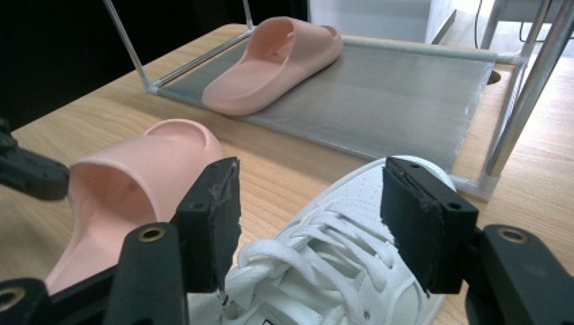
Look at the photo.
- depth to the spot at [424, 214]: 76 mm.
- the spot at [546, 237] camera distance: 211 mm.
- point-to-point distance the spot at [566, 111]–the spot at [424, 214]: 348 mm.
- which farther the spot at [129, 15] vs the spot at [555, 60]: The spot at [129, 15].
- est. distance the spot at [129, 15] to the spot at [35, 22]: 291 mm.
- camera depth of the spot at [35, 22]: 920 mm.
